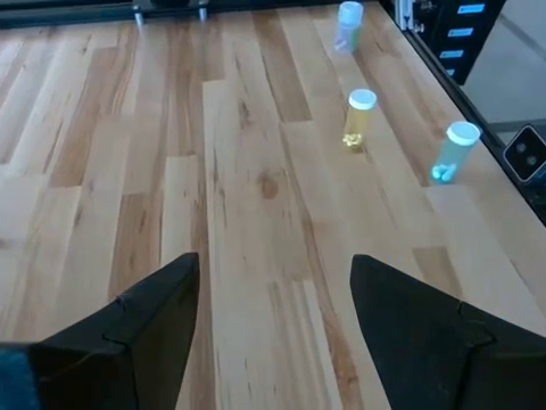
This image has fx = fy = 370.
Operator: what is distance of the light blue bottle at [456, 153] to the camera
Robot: Maybe 14.4 in.
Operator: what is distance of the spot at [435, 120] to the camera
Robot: Maybe 18.1 in.
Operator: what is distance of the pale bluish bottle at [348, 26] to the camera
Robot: Maybe 20.5 in.
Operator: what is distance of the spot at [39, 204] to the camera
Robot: Maybe 14.3 in.
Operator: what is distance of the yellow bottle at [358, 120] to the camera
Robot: Maybe 15.7 in.
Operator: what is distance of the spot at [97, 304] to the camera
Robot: Maybe 11.8 in.
